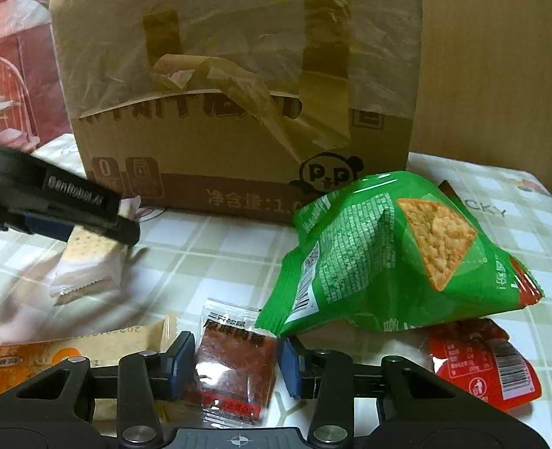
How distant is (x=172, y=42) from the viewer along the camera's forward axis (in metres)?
0.20

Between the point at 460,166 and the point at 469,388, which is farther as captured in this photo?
the point at 460,166

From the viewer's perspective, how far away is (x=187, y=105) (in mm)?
225

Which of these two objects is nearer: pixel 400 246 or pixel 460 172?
pixel 400 246

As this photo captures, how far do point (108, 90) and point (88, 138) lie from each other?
0.06 metres

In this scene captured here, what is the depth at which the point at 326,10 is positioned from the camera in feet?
0.55

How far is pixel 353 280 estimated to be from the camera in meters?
0.14

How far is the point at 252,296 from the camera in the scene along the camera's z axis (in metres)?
0.20

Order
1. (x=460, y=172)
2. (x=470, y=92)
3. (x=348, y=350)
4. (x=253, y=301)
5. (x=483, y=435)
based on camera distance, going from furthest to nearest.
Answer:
(x=470, y=92) > (x=460, y=172) > (x=253, y=301) > (x=348, y=350) > (x=483, y=435)

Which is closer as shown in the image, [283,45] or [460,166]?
[283,45]

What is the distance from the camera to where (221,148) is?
0.790 feet

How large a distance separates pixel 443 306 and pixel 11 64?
3.656ft

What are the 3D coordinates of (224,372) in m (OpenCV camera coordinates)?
(-0.020, 0.059, 0.121)

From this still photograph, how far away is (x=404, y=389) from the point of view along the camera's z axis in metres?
0.07

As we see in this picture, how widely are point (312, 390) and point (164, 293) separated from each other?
0.462 feet

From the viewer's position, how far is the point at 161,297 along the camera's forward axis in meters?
0.20

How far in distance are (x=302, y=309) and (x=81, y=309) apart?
0.15 m

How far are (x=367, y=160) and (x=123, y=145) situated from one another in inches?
7.96

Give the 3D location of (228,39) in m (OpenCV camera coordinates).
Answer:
(-0.028, -0.124, 0.191)

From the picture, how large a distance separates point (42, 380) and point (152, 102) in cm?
21.9

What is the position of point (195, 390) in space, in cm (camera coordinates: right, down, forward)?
(-3.1, 6.6, 11.5)

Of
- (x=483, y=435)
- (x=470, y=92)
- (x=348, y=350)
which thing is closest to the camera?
(x=483, y=435)

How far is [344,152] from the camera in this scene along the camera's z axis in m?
0.22
